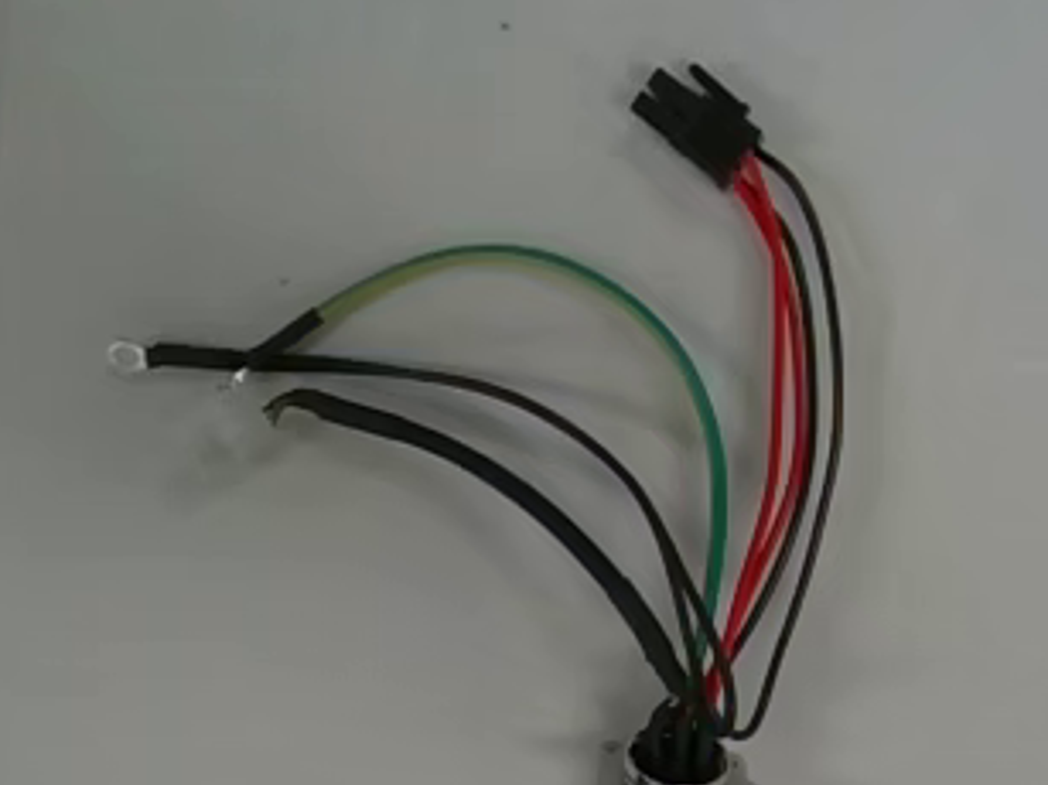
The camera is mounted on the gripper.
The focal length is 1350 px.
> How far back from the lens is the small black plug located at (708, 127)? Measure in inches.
10.6 inches
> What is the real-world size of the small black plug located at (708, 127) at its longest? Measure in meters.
0.026 meters
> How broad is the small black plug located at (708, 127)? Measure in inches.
0.6 inches
